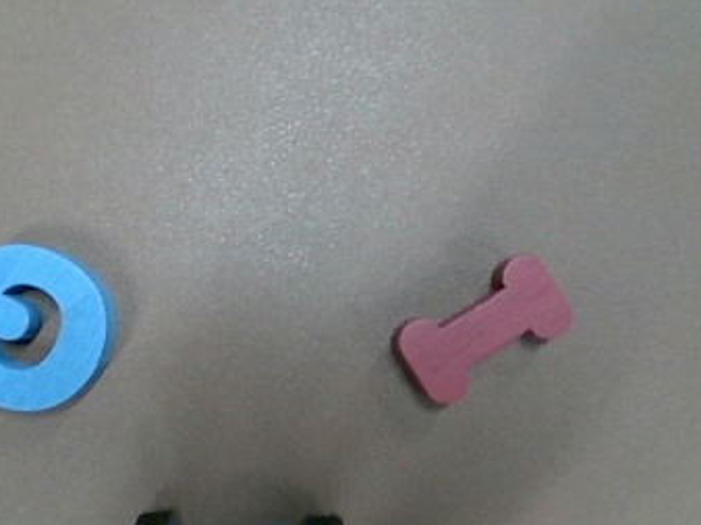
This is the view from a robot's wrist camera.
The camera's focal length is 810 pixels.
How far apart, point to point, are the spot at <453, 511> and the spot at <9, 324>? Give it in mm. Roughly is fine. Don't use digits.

Ninety-three millimetres

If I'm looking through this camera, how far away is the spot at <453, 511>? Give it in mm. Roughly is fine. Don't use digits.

One hundred fifty-nine millimetres

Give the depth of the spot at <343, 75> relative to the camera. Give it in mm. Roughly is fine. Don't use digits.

One hundred sixty-one millimetres

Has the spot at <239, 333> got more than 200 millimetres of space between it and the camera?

No

